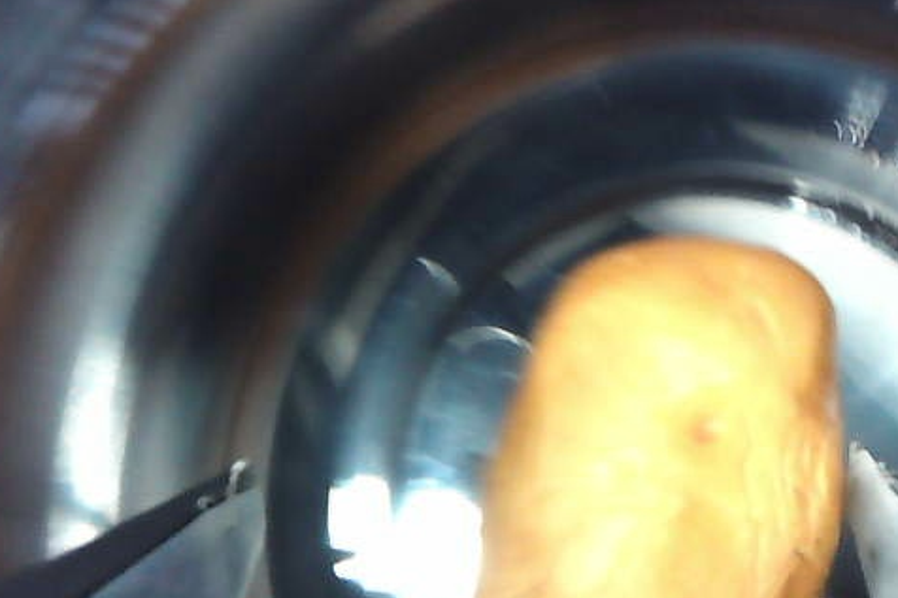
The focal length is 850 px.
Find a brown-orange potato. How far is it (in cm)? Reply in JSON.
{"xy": [670, 478], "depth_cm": 11.1}
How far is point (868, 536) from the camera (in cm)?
12.7
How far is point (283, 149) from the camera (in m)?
0.156
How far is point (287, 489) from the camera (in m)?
0.178
